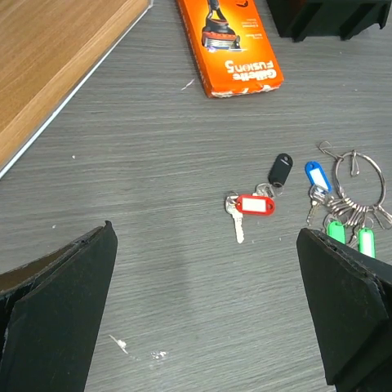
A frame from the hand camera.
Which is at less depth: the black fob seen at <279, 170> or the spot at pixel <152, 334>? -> Between the black fob seen at <279, 170> and the spot at pixel <152, 334>, the one more in the foreground is the spot at pixel <152, 334>.
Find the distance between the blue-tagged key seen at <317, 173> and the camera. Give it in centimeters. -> The depth of the blue-tagged key seen at <317, 173> is 39.5cm.
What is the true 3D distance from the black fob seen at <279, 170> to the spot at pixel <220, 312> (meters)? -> distance from the black fob seen at <279, 170> to the spot at pixel <220, 312> is roughly 0.178m
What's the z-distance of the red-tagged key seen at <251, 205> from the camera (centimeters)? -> The red-tagged key seen at <251, 205> appears at a camera distance of 35.8cm.
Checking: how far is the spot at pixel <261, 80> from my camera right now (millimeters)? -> From the lens, the spot at pixel <261, 80> is about 388mm away.
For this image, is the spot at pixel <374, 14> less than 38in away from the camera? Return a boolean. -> true
